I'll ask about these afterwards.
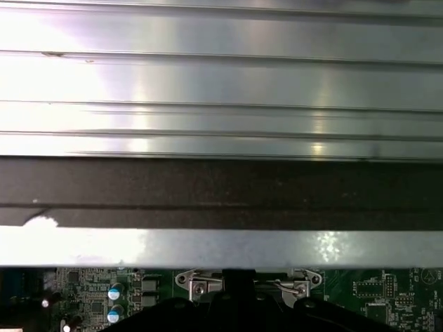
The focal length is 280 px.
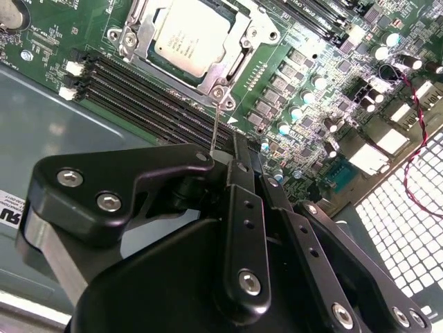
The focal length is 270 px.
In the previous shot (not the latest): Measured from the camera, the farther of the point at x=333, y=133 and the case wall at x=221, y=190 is the point at x=333, y=133.
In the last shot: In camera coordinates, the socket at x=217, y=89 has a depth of 7.8 in.
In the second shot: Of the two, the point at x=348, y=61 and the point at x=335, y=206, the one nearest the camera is the point at x=348, y=61.
